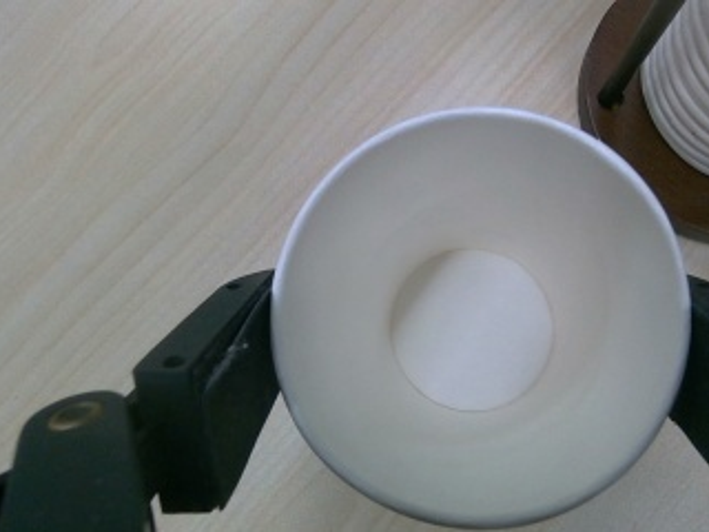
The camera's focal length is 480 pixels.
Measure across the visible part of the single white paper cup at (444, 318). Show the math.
Actual size ~ 6.8 cm
Opposite edges: (273, 318), (687, 318)
Size in pixels = 687 - 273 = 414 px
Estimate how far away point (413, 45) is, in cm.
18.1
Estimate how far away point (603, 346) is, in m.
0.09
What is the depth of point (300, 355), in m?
0.09
